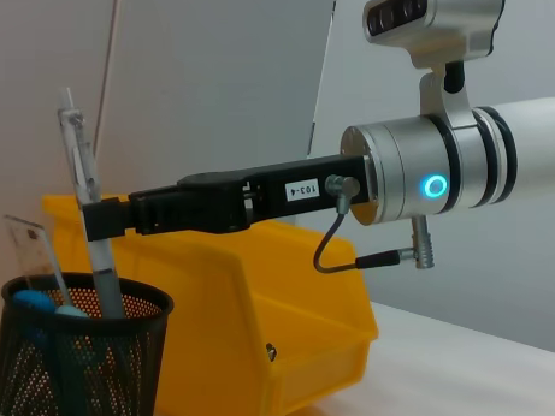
camera to point (124,108) longer than camera to the holder @ (77,378)?
Yes.
Looking at this photo, would you say point (5,91) is nearer to the camera than the blue scissors handle @ (34,301)?
No.
Next: point (134,370) or point (140,188), which is closer to the camera?
Point (134,370).
Estimate how far the blue scissors handle @ (34,301) lies from the holder @ (77,378) in the physical scene. Write numbers in words.
Forty-two millimetres.
quick q: point (324,196) under 900 millimetres from the cam?
Yes.
Can you tell how far point (16,48) is from the camera? Write numbers in words.
Five hundred two millimetres.
Estimate the real-world distance between point (140,188) and point (324,196). Write numbers in words.
Two hundred ninety-six millimetres.
If I'm looking through this camera, how far away is point (36,128)? Write numbers in words.
Five hundred thirty-two millimetres.
